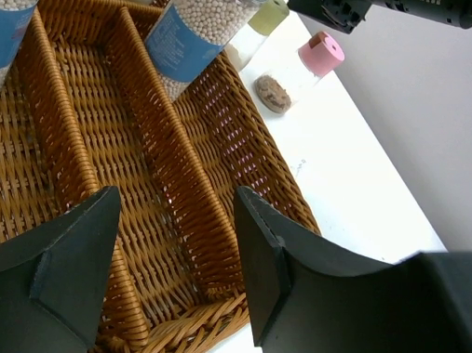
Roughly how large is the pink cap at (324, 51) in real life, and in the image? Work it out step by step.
Physical size ~ 5.1 cm
Opposite edges: (306, 67), (336, 41)
Apparent size = sqrt((336 - 306)**2 + (67 - 41)**2) = 40 px
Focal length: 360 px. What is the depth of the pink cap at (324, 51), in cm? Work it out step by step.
Depth = focal length * physical size / apparent size = 360 * 5.1 / 40 = 45.9 cm
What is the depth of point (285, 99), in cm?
48.5
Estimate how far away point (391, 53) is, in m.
0.700
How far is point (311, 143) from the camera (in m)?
0.519
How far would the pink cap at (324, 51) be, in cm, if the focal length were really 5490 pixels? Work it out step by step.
Depth = focal length * physical size / apparent size = 5490 * 5.1 / 40 = 700.0 cm
